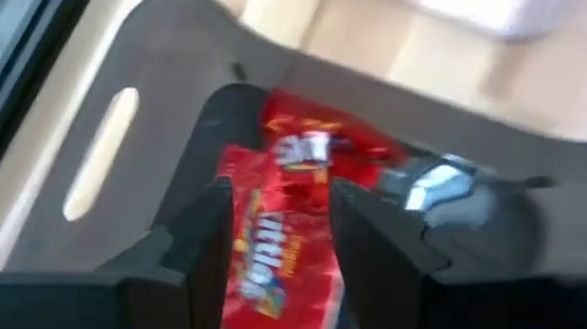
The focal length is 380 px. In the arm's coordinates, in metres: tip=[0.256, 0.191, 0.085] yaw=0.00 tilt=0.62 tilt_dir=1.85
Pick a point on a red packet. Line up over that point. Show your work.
Red packet: pixel (274, 223)
Spot straight below the gripper: (298, 203)
Gap right in the image ≈ -0.012 m
Gap up in the image ≈ -0.009 m
Image right, in the arm's axes = (cos(yaw), sin(yaw)) = (cos(0.00), sin(0.00)) = (1.000, 0.000)
Image up, in the arm's axes = (-sin(yaw), cos(yaw)) = (0.000, 1.000)
Move = gap right * image right + gap up * image up = -0.012 * (1.000, 0.000) + (-0.009) * (0.000, 1.000) = (-0.012, -0.009) m
New position = tip + move = (0.256, 0.191) + (-0.012, -0.009) = (0.244, 0.182) m
Distance to move = sqrt((-0.012)^2 + (-0.009)^2) = 0.015 m
Lined up before moving (within 0.02 m)? 0.015 < 0.02, so yes
